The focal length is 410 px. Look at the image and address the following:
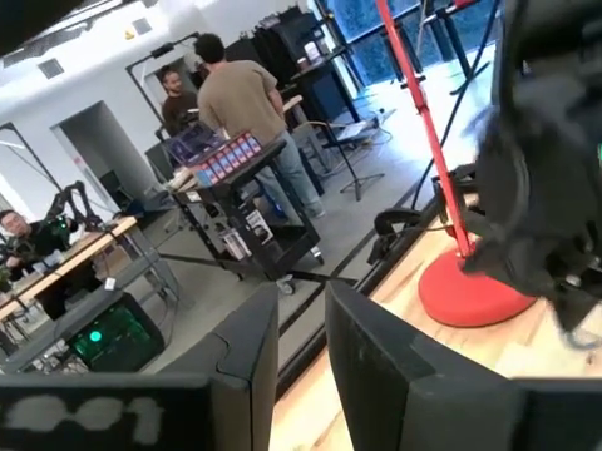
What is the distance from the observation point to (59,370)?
2.570 m

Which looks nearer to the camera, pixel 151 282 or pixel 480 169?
pixel 480 169

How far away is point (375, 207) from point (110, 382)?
3.047 metres

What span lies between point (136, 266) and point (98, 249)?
292 millimetres

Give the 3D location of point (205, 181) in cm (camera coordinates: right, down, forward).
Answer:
(-55.9, -25.8, 232.2)

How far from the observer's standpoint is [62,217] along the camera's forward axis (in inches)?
111.01

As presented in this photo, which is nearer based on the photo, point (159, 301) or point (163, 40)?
point (159, 301)

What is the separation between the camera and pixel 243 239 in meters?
2.531

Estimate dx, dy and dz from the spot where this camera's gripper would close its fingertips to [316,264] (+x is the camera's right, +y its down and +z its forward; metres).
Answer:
(0.095, 0.236, 2.542)

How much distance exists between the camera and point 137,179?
4.862 metres

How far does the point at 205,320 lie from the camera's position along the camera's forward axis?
2.723 metres

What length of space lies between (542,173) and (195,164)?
2279mm

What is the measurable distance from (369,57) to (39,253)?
405.0 cm

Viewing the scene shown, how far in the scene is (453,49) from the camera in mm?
4517

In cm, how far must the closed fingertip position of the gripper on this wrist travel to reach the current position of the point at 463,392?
6.4

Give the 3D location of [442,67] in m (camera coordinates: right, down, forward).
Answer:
(1.628, -1.845, 4.867)

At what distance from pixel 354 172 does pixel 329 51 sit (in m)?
1.447

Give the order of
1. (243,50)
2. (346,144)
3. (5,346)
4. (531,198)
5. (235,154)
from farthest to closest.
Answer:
(346,144) → (243,50) → (5,346) → (235,154) → (531,198)

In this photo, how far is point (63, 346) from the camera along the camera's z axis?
237.5 centimetres

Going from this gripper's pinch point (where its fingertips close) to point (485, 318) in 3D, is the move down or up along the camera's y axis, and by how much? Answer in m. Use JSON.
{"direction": "down", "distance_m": 0.088}

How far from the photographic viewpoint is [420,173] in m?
3.162

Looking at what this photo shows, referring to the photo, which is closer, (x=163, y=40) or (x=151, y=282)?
(x=151, y=282)

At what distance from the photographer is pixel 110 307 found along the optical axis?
2502 mm

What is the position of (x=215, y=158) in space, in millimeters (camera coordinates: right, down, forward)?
(-498, -386, 2312)

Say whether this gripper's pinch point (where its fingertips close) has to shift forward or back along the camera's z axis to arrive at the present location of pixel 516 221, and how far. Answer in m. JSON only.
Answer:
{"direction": "forward", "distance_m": 0.137}

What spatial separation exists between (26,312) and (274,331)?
3106 mm

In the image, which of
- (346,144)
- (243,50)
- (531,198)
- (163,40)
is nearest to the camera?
(531,198)
